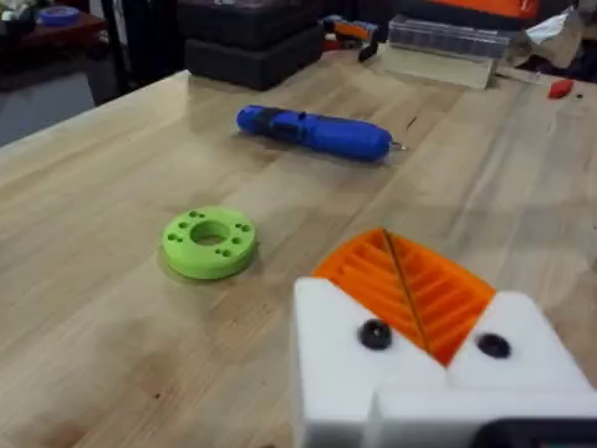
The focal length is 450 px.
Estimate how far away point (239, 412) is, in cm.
30.6
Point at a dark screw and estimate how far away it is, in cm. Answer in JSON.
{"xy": [374, 330], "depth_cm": 13.6}
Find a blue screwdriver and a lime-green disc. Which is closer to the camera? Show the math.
Blue screwdriver: pixel (350, 138), depth: about 55.1 cm
Lime-green disc: pixel (209, 235), depth: about 44.9 cm
Depths: 44.9 < 55.1
Answer: lime-green disc
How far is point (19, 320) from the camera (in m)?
0.366
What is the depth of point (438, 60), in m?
0.780
